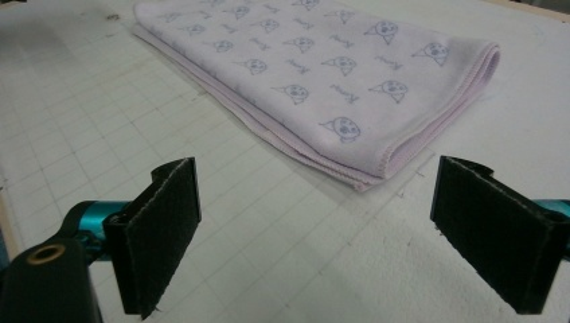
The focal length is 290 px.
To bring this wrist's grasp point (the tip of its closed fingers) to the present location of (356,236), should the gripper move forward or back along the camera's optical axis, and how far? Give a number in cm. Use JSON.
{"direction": "forward", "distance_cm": 5.4}

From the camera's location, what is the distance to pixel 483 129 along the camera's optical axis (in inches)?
8.49

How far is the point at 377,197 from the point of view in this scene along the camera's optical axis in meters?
0.18

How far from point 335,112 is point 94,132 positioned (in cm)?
19.7

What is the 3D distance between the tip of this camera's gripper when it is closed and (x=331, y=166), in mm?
78

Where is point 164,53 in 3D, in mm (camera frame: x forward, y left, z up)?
(311, 128, 115)

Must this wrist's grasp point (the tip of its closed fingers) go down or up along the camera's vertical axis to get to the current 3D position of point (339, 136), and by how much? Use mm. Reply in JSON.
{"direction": "up", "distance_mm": 23}

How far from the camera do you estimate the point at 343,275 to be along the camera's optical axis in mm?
153

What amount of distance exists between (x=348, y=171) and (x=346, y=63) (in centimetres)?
12.0

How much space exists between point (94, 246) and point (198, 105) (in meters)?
0.20

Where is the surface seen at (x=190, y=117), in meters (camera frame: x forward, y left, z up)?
(0.245, 0.079, 0.036)

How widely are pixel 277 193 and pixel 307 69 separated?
12.1 centimetres

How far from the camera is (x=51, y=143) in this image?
23.6 cm

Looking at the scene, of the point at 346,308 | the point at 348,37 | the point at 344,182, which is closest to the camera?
the point at 346,308

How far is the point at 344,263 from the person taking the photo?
0.516 ft

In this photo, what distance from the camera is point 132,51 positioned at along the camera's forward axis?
0.33 m

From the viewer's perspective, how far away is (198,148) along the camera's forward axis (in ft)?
0.72

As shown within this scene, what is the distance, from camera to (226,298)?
0.15 meters

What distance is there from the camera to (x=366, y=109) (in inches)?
8.49

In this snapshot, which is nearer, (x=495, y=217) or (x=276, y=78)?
(x=495, y=217)

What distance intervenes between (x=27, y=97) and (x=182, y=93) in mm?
156

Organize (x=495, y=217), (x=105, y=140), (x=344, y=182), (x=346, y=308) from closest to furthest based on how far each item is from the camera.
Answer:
(x=495, y=217) < (x=346, y=308) < (x=344, y=182) < (x=105, y=140)

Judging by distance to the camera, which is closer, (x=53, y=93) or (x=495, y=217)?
(x=495, y=217)

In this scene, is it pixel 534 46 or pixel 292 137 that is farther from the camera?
pixel 534 46

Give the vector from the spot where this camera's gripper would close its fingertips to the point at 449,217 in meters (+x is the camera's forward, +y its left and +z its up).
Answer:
(-0.021, -0.043, -0.011)

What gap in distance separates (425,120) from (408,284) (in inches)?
4.29

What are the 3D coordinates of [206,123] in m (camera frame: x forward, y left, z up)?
(0.239, 0.064, 0.031)
